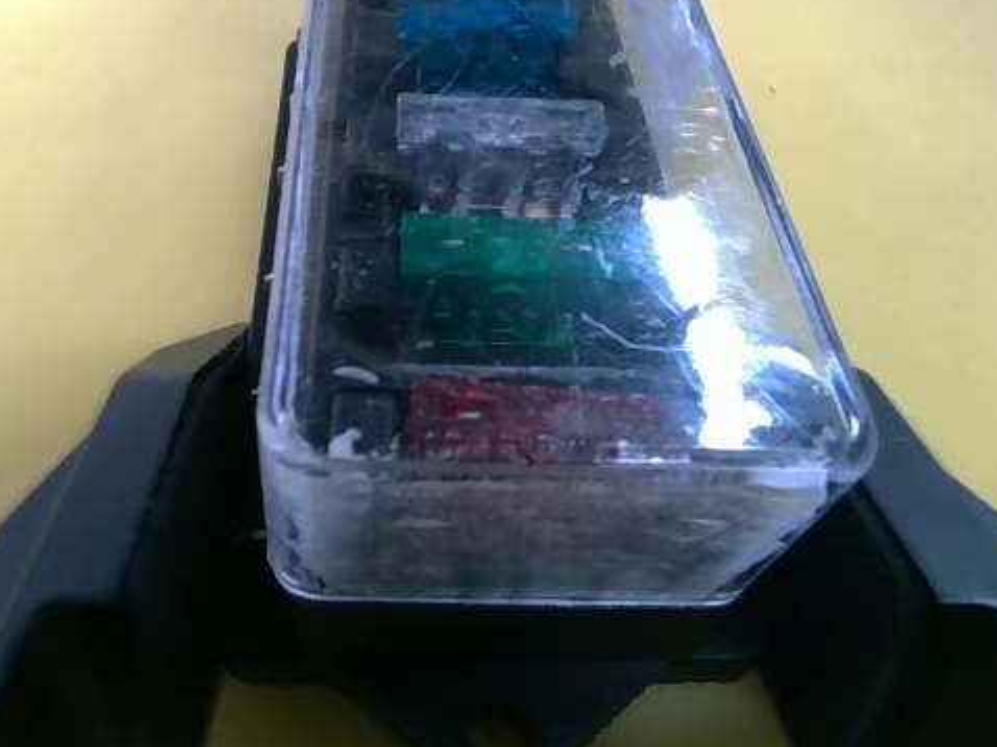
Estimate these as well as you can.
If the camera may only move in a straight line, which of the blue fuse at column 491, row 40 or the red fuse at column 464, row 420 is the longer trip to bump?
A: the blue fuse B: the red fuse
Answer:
A
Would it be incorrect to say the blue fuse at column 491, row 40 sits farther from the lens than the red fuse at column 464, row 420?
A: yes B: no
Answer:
B
